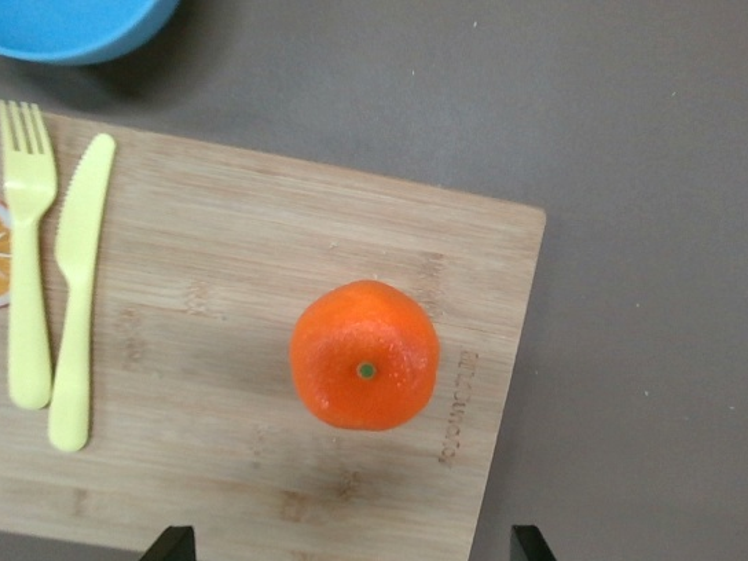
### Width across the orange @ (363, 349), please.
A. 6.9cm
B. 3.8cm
A

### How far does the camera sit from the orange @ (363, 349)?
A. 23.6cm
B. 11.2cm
A

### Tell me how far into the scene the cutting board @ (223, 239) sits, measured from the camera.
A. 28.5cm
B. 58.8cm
A

